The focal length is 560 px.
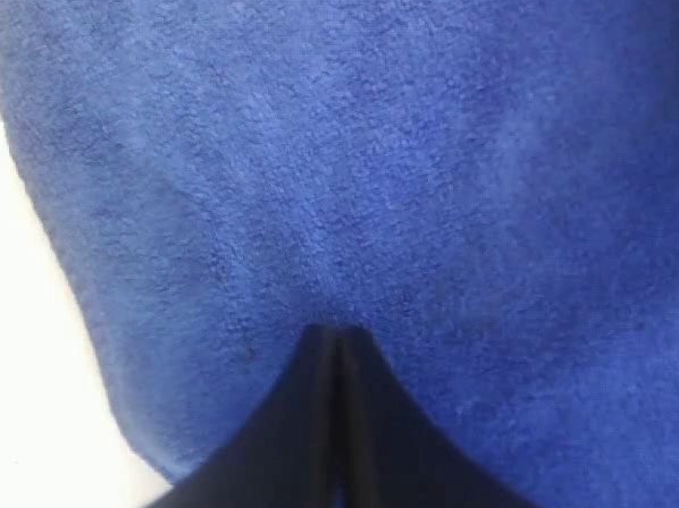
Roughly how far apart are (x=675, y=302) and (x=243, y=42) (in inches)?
3.79

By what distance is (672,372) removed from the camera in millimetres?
109

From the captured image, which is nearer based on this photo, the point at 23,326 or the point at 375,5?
the point at 375,5

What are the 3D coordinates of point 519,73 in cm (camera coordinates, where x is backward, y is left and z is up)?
(-10.5, -3.4, 3.4)

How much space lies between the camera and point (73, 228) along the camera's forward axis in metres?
0.122

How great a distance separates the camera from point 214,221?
0.116 metres

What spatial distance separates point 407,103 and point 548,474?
8.0 cm

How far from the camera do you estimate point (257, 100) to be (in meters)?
0.111

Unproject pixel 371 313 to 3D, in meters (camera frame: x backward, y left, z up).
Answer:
(-0.118, -0.007, -0.012)

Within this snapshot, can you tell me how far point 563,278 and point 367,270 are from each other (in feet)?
0.127

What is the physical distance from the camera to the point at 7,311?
0.442 feet

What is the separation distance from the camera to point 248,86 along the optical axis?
0.362ft

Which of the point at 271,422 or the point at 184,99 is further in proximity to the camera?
the point at 184,99

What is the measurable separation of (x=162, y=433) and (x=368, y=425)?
6.5 cm

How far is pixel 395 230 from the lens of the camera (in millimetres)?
114

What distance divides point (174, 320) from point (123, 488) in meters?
0.046

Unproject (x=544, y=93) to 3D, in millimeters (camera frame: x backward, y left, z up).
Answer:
(-105, -38, 30)

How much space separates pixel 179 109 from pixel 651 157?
0.091 m

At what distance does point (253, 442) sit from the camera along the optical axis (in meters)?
0.076

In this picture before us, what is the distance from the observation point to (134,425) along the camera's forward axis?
0.129 meters
